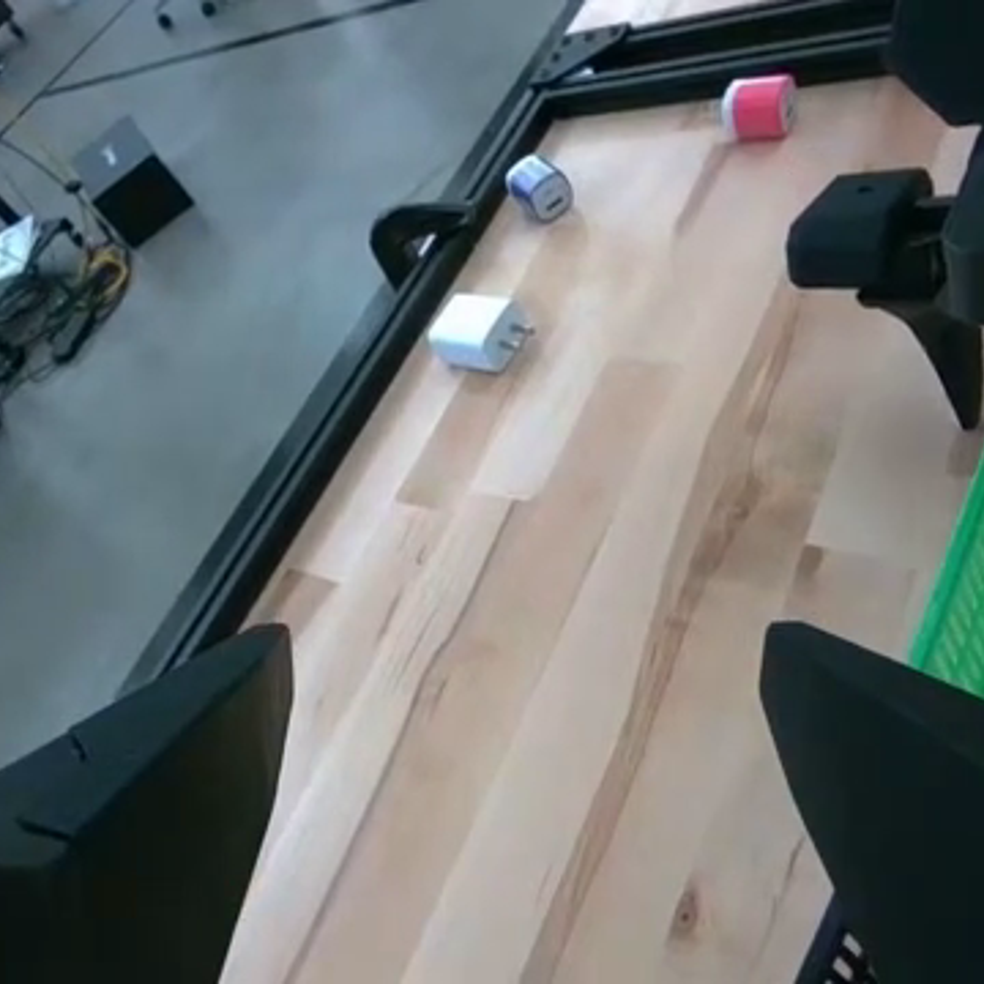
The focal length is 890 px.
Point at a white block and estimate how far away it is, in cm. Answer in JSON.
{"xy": [482, 329], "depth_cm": 50.6}
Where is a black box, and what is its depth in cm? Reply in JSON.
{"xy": [135, 192], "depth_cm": 309.0}
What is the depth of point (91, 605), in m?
2.065
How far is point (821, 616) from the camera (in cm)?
34.8
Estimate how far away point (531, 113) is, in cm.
64.9
